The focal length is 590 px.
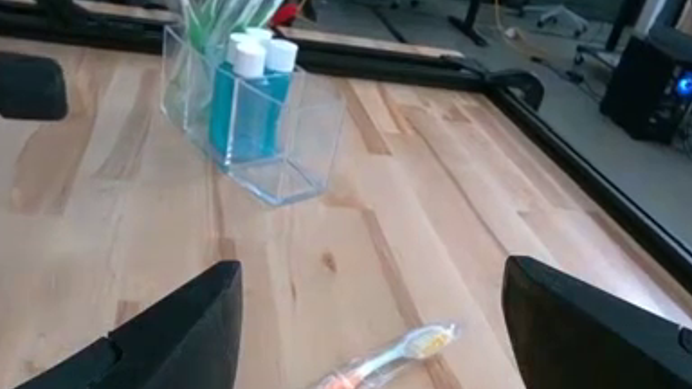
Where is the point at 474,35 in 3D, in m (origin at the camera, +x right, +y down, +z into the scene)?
(1.013, -1.263, 4.674)

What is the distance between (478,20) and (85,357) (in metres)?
5.272

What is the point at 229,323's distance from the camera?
9.6 centimetres

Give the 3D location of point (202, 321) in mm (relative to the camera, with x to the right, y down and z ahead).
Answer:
(-20, 18, 82)

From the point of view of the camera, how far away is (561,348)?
3.61 inches

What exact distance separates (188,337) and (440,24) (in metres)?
4.870

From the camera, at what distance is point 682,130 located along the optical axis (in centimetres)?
331.7

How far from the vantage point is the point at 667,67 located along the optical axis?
3101 mm

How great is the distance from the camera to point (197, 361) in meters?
0.080

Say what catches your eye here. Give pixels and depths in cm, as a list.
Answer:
- toothbrushing station [245,107]: 44.9 cm

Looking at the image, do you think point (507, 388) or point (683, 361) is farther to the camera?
point (507, 388)

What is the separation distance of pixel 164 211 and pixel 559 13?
17.907 feet

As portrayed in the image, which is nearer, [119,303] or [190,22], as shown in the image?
[119,303]

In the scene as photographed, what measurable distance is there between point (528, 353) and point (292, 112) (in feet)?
1.636

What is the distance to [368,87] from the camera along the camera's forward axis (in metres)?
0.705

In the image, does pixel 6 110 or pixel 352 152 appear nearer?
pixel 6 110

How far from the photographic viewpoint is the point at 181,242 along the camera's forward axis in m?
0.375

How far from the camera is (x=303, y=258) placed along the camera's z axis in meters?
0.387
